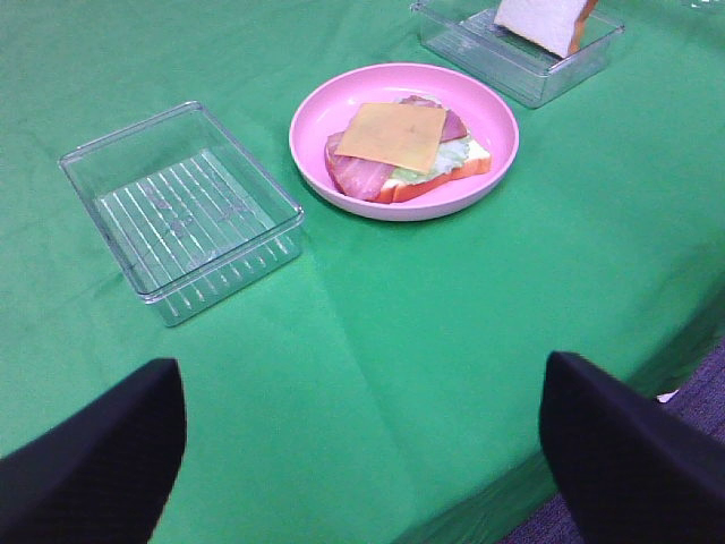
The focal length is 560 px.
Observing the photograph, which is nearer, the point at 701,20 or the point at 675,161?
the point at 675,161

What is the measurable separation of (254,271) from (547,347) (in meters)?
0.227

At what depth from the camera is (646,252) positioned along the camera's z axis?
45.6 cm

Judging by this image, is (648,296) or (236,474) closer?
(236,474)

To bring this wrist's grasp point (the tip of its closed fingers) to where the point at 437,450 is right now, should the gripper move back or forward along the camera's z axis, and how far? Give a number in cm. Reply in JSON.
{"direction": "forward", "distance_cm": 23.6}

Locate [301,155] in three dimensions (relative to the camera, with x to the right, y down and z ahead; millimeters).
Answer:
(-54, -84, 515)

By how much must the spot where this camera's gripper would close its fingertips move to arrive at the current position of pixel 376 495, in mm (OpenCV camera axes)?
(10, 119, 220)

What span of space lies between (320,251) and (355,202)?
0.050 m

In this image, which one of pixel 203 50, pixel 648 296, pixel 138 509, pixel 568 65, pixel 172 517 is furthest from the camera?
pixel 203 50

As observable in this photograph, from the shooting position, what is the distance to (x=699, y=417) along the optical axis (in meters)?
1.087

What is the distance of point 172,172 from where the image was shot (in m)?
0.535

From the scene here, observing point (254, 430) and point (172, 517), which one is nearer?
point (172, 517)

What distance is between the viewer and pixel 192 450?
363mm

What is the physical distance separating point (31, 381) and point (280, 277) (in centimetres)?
18.9

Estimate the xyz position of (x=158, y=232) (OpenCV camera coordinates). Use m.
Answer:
(-0.175, -0.012, 0.486)

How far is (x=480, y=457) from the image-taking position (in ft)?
1.161

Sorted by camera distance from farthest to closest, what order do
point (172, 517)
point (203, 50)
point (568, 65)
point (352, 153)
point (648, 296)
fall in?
point (203, 50)
point (568, 65)
point (352, 153)
point (648, 296)
point (172, 517)

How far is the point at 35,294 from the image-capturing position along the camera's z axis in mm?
448

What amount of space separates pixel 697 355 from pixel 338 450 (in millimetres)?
332

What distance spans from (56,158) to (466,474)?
0.479m

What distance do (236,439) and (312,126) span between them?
0.305 metres

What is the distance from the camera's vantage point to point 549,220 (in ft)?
1.577

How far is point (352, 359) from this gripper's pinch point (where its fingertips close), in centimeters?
28.4

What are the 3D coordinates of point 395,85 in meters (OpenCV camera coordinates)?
(0.037, -0.169, 0.586)

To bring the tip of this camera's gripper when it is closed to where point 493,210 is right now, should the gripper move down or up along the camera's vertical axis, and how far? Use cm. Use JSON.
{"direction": "up", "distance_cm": 6.4}

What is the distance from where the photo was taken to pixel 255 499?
34.2cm

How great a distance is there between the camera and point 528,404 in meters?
0.375
